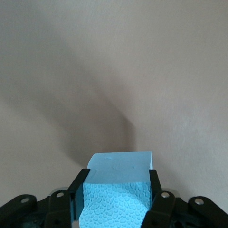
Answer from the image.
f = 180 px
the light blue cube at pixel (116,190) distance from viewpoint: 134mm
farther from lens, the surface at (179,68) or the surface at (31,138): The surface at (31,138)
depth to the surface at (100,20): 191mm
